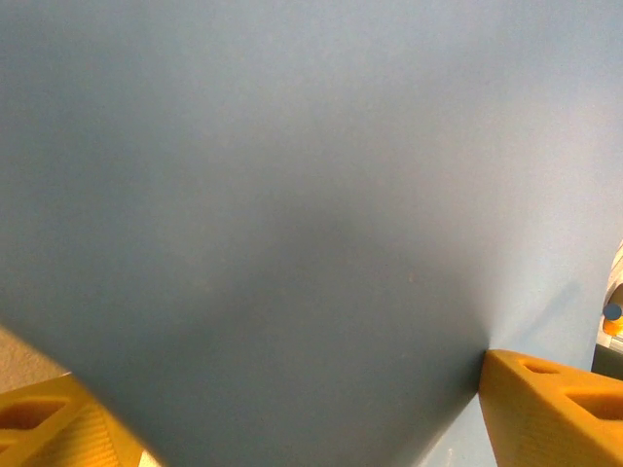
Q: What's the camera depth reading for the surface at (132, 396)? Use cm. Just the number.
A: 7.3
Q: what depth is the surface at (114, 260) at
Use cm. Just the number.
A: 6.7
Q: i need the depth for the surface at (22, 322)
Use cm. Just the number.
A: 6.9
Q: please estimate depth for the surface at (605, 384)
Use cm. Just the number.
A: 7.1
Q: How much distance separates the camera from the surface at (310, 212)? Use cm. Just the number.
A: 7.5
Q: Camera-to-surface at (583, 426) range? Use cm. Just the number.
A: 5.9
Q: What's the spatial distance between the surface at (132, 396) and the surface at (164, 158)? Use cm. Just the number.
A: 4.6
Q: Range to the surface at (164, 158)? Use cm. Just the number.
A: 6.6
